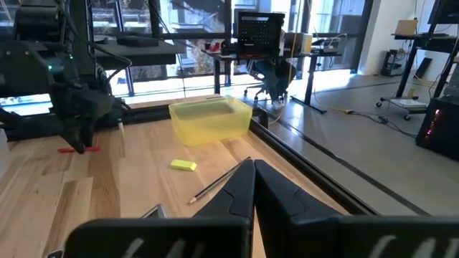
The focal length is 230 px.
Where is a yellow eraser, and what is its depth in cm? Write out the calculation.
Location: (183, 165)
Edges: (171, 163), (196, 167)
Size in the image = sqrt((196 - 171)^2 + (167 - 163)^2) = 25 px
Physical size ≈ 5.0 cm
Depth = focal length * physical size / size in the image = 230 * 5.0 / 25 = 46.0 cm
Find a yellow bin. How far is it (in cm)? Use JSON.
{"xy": [211, 120], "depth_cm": 52.8}
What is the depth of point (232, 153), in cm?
51.3
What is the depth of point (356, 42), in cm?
485.5
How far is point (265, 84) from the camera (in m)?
3.393
